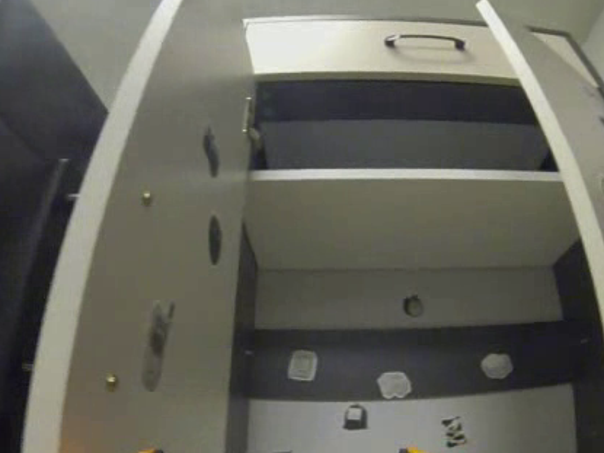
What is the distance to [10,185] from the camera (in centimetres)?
80.6

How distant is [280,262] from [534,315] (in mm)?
412

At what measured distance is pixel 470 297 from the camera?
67.5 centimetres

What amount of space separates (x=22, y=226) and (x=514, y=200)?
88.7 cm

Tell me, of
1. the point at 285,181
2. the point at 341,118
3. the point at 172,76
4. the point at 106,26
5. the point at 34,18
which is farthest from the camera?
the point at 106,26

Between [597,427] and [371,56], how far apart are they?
2.170 feet

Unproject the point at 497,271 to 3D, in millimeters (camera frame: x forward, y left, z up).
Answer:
(695, -312, -79)

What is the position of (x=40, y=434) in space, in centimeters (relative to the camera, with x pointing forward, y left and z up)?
(12.9, 9.1, -8.3)

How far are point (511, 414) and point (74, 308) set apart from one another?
634 millimetres

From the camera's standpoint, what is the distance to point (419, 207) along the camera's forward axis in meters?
0.553

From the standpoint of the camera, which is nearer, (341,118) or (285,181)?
(285,181)

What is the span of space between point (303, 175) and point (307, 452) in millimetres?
420

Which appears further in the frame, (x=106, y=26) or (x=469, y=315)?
(x=106, y=26)

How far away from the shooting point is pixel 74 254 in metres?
0.165

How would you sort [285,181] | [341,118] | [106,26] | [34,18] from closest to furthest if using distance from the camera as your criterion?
[285,181] < [341,118] < [34,18] < [106,26]

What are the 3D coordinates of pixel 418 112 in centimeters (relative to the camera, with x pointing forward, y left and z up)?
(61.8, -16.3, 18.0)

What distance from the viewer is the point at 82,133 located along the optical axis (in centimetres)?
115.4

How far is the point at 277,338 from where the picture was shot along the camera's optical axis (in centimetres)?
66.4

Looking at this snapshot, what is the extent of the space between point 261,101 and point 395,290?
0.371 m

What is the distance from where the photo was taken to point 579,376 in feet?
1.852

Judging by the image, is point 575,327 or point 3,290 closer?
point 575,327

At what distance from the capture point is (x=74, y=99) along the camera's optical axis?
111.6 cm

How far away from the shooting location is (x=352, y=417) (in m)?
0.595
